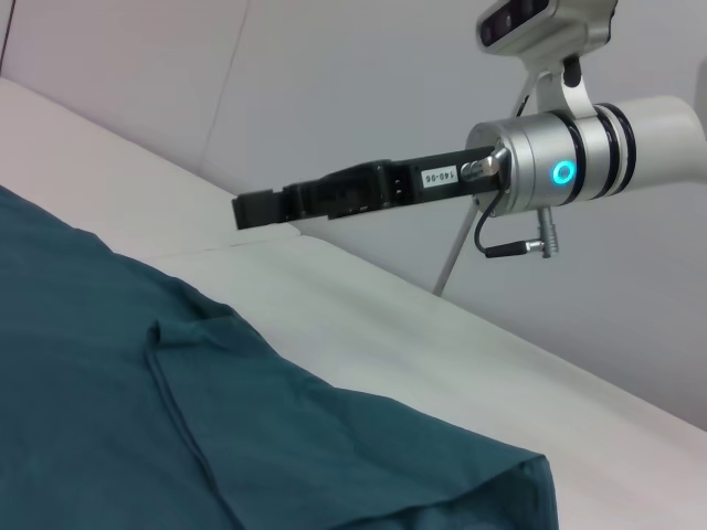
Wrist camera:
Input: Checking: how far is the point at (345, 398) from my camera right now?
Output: 45.7 centimetres
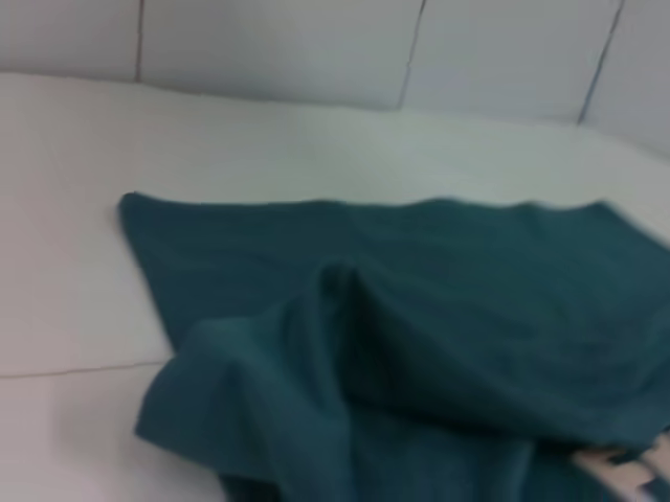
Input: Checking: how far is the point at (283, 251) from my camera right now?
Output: 48.6 centimetres
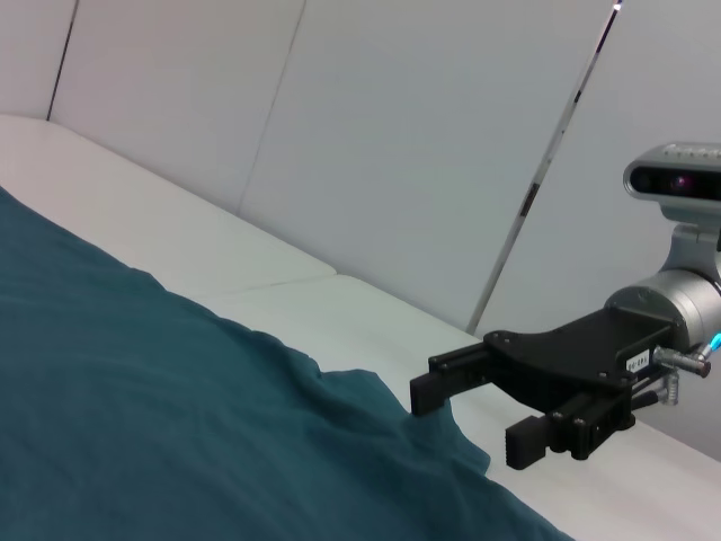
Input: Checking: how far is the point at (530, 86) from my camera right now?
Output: 82.9 centimetres
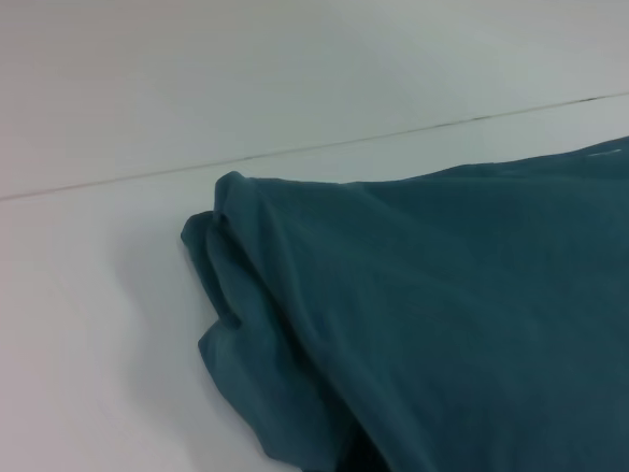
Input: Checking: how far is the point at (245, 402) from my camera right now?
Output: 24.1 centimetres
